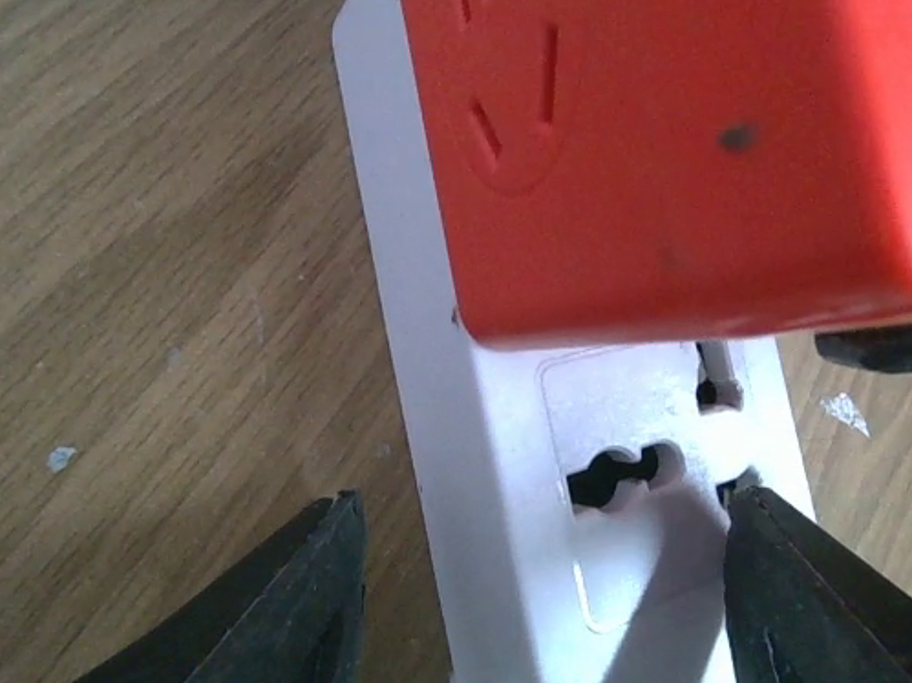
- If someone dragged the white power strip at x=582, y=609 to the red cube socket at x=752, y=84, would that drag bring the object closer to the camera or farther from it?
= closer
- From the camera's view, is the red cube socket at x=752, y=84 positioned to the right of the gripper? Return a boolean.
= true
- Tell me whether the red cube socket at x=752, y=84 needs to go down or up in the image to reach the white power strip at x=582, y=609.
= down
